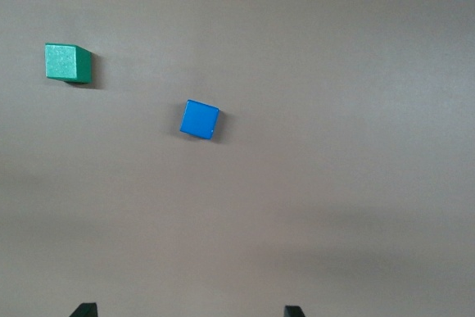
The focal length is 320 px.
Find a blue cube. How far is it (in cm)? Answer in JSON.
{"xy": [199, 120], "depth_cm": 48.6}
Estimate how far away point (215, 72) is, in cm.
51.2
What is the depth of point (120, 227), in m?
0.58
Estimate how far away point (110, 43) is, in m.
0.51
